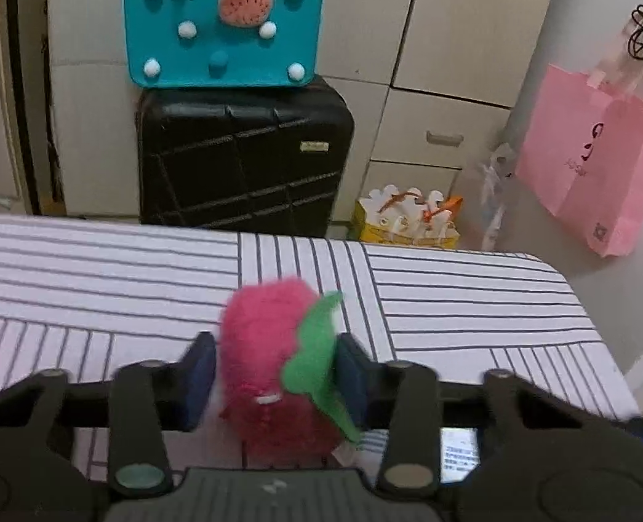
<question>Give me the direct distance from the point at (x=168, y=241) to the point at (x=537, y=147). Answer in centimetres. A rough figure will do.</question>
<answer>Around 82cm, point to point.</answer>
<question>Based on this photo, what's the distance between the point at (x=186, y=200) and the point at (x=251, y=480)? Answer in centimetres. A rough figure will do.</question>
<answer>About 72cm, straight-line.</answer>
<question>Find the distance between the point at (x=251, y=480) and the camera. Answer in centimetres. A rough figure will do.</question>
<answer>I'd estimate 6cm.</answer>
<question>How far away from the viewer does the point at (x=503, y=387) sit? Answer in centimetres. A rough figure will do.</question>
<answer>Approximately 9cm.</answer>
